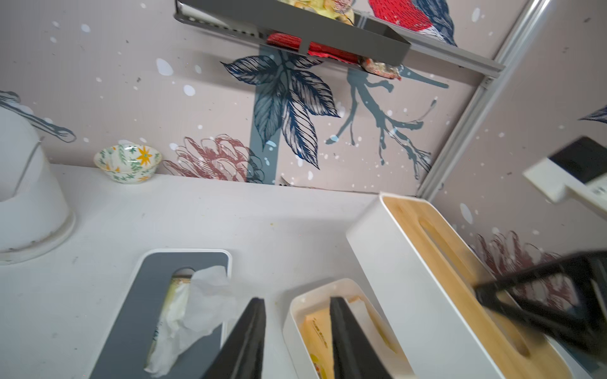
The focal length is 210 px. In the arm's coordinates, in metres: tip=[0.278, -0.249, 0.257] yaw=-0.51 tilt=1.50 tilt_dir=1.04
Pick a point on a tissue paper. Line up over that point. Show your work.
Tissue paper: at (203, 303)
Spot straight below the gripper: below the image
Gap right in the image ≈ -0.072 m
Gap up in the image ≈ 0.087 m
Image right, in the arm's axes = (cos(yaw), sin(yaw)) = (cos(-0.51), sin(-0.51)) = (0.873, -0.488)
Image up, in the arm's axes = (-sin(yaw), cos(yaw)) = (0.488, 0.873)
Move = gap right × image right + gap up × image up = -0.072 × (0.873, -0.488) + 0.087 × (0.488, 0.873) = (-0.020, 0.111) m
Goal = tip + move = (0.278, -0.249) + (-0.020, 0.111) = (0.258, -0.138) m
Length of the move = √((-0.020)² + 0.111²) = 0.113 m
Lined up before moving (within 0.02 m)? 0.113 ≥ 0.02, so no
